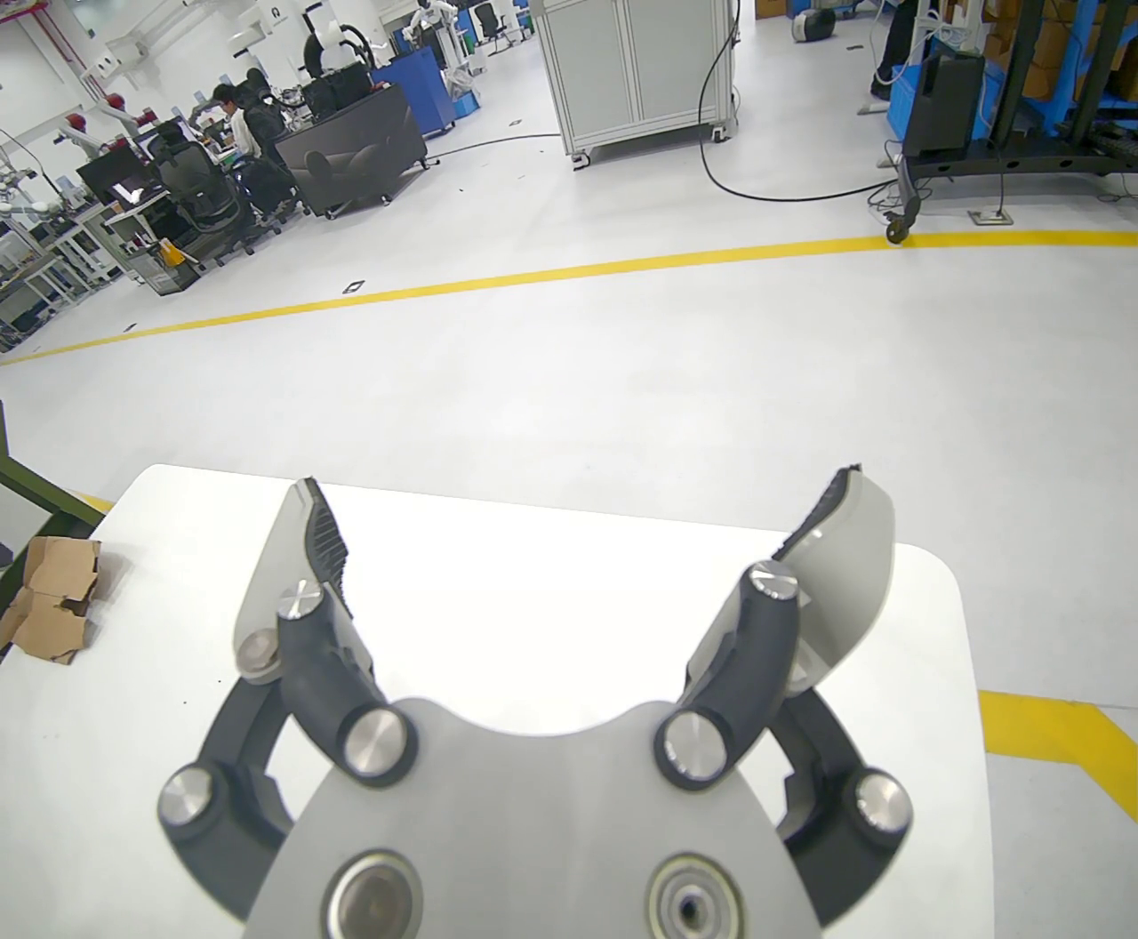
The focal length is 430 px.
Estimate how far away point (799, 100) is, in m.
2.443
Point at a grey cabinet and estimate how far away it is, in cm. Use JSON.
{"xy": [634, 67], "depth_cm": 208.0}
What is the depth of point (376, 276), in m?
2.386
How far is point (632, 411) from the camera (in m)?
1.255
